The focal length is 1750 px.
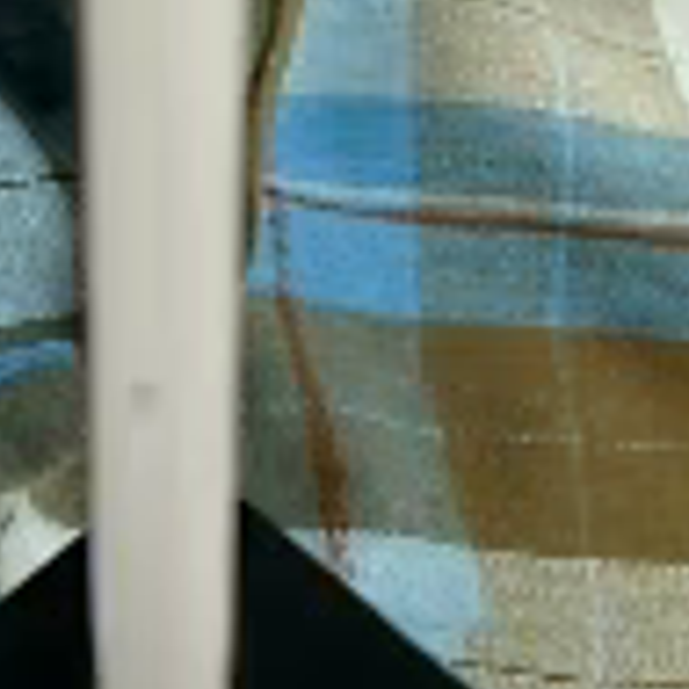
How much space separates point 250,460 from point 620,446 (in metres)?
0.08

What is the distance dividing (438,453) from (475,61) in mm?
77

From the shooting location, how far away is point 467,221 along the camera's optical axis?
0.34 m

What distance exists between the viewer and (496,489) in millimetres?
344

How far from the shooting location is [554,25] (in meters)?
0.36

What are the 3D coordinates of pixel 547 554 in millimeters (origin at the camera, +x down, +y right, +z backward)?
(41, 39, -348)

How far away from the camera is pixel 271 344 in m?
0.33

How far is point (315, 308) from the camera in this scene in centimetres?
33.2

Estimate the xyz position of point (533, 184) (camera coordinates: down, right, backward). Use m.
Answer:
(-0.031, 0.036, -0.345)

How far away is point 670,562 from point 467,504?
4.5 cm

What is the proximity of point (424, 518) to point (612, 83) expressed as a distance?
0.10m

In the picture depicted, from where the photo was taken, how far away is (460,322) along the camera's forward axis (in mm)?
341

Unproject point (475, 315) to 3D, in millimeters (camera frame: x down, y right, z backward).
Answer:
(-6, 25, -342)

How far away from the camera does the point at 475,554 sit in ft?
1.12

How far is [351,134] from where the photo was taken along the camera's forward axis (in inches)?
13.19

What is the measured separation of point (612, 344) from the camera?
1.154 ft

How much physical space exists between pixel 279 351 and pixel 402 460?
0.03m
